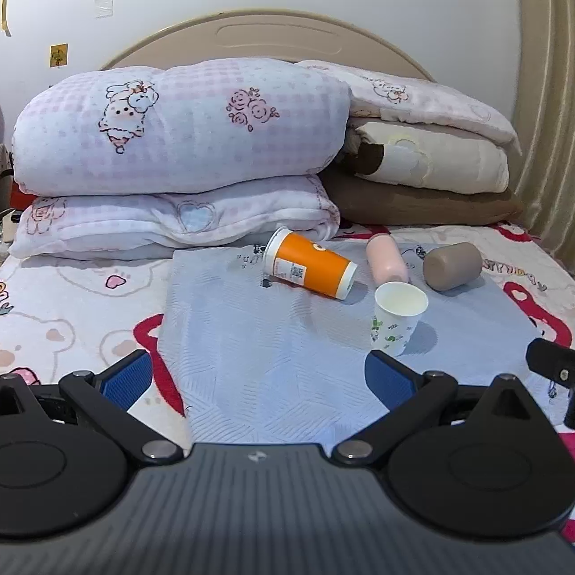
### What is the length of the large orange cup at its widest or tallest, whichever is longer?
14.0cm

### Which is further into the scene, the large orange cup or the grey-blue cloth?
the large orange cup

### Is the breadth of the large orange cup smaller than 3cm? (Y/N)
N

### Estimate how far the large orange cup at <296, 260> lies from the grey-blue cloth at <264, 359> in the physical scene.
16.3cm

